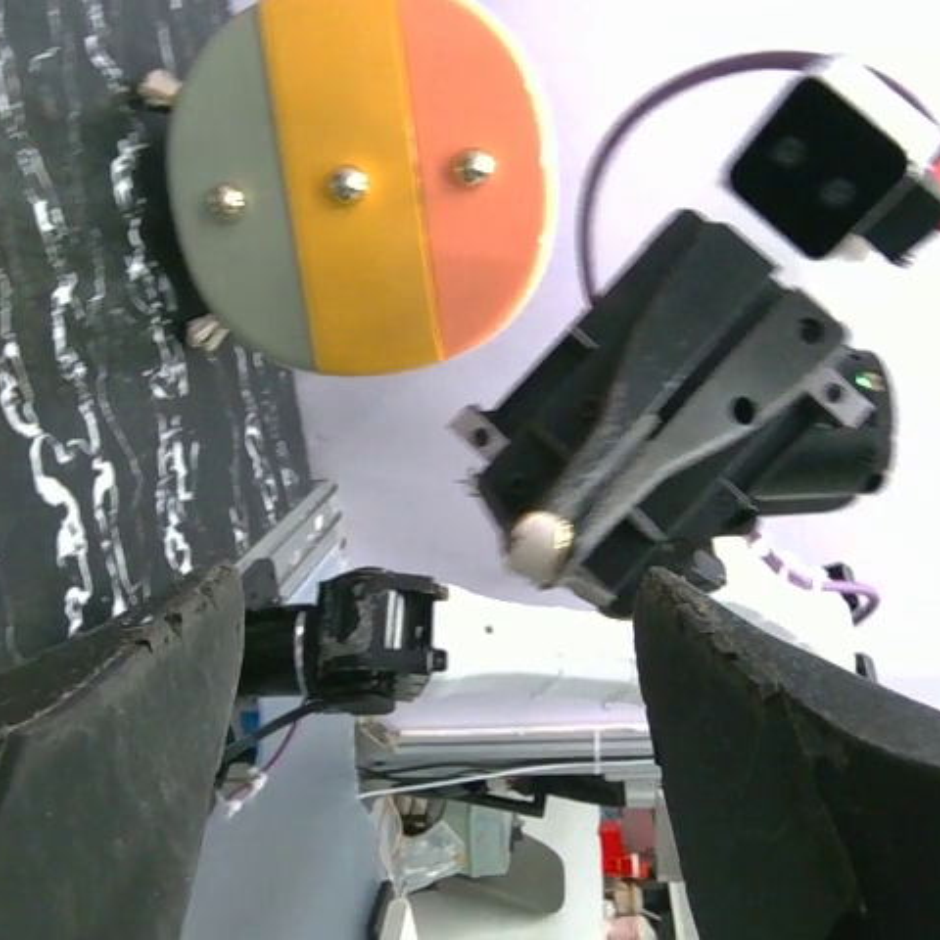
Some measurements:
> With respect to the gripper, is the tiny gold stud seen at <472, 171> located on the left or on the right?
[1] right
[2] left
1
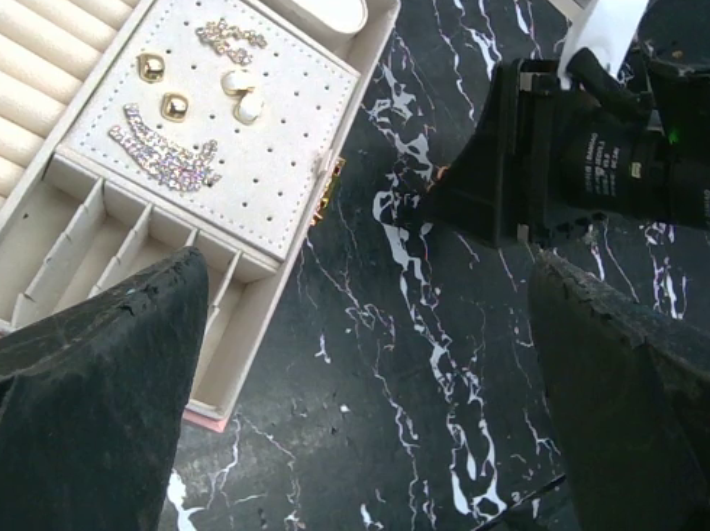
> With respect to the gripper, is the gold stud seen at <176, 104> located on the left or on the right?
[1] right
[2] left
2
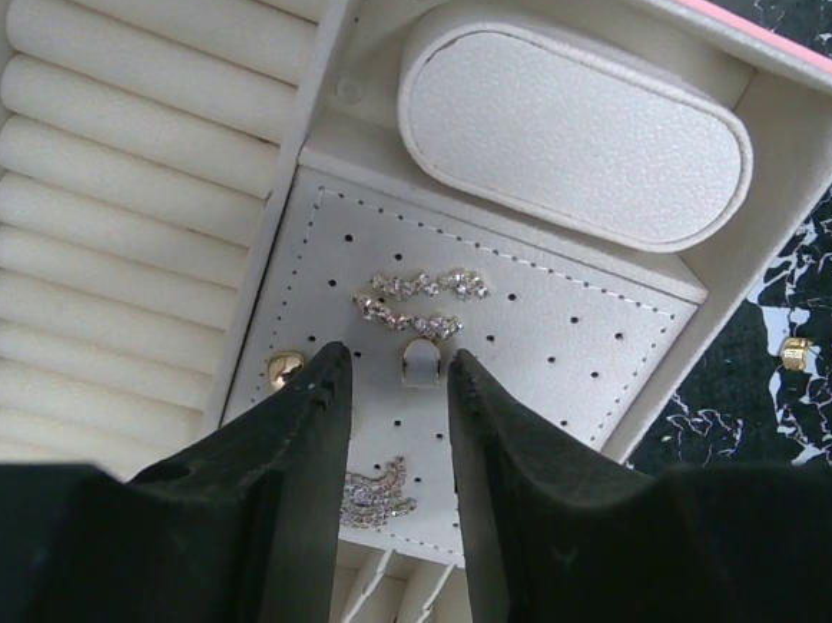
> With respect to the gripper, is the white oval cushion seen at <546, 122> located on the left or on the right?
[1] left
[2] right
2
